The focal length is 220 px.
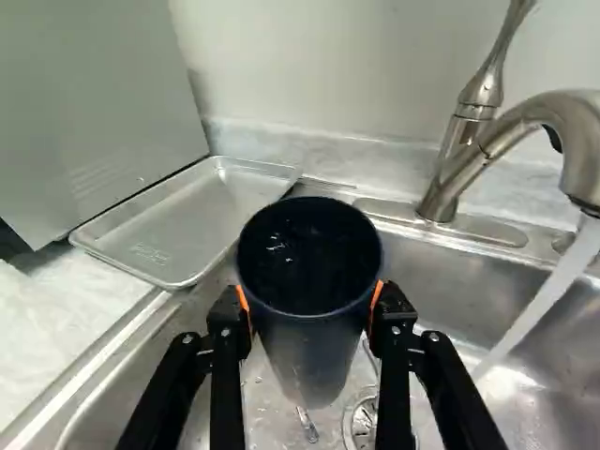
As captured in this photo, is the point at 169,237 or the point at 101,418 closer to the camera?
the point at 101,418

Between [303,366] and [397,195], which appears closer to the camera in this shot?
[303,366]

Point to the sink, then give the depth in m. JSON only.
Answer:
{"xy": [469, 282], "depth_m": 0.351}

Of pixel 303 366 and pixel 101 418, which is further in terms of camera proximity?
pixel 101 418

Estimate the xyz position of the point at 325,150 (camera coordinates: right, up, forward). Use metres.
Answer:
(0.035, 0.168, 0.450)

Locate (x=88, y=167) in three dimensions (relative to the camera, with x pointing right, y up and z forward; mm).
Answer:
(-315, 96, 316)

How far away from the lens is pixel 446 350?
0.111 metres

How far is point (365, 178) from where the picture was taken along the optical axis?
45.0cm

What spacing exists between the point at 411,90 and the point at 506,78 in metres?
0.128

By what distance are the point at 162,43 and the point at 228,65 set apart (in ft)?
0.389

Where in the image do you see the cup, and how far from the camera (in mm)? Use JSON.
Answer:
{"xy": [305, 342], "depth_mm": 104}

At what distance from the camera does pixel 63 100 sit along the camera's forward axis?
0.270 metres

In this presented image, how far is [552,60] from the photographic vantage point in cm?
28.0

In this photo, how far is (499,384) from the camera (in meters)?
0.361

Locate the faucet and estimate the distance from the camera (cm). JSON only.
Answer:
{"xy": [455, 179], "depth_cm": 28.4}

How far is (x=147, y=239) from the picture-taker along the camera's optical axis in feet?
1.133

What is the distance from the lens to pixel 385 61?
1.153 feet

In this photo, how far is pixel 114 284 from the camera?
27.8 centimetres

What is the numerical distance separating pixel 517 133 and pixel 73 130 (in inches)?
19.87

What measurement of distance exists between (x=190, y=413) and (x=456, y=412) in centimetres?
37.0

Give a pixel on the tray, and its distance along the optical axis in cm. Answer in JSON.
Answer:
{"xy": [183, 226], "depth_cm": 37.1}
